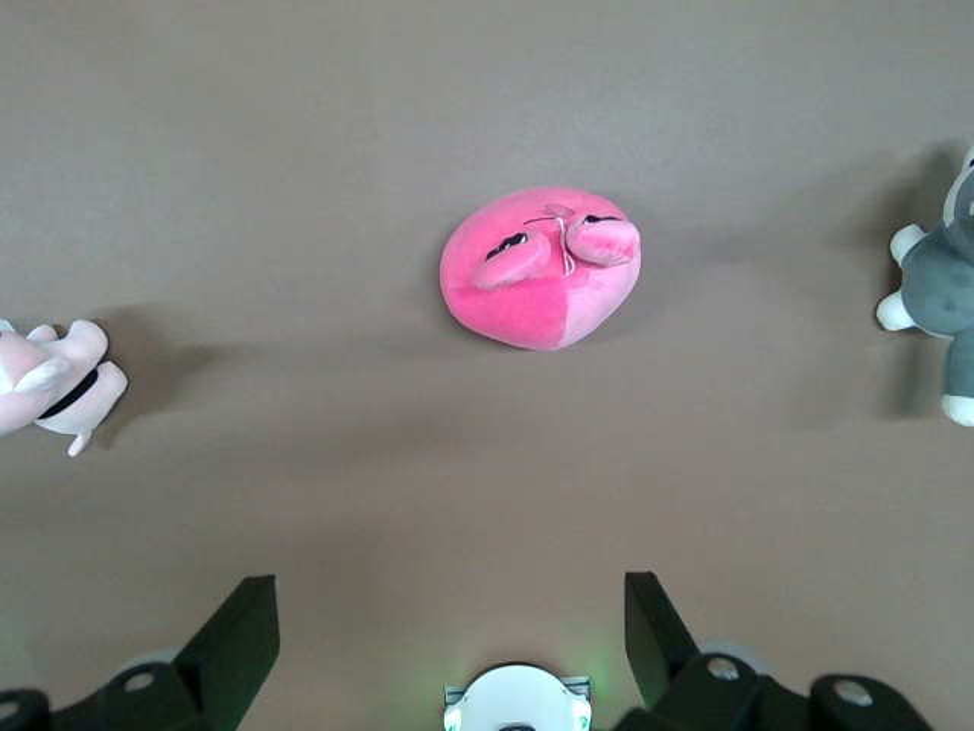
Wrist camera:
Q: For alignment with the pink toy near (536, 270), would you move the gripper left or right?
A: Right.
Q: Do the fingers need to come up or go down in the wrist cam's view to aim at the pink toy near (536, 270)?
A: Up.
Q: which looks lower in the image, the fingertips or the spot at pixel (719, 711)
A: The spot at pixel (719, 711).
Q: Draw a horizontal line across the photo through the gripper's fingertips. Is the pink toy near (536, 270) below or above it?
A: Above.
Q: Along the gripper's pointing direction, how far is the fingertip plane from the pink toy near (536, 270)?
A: 310mm.
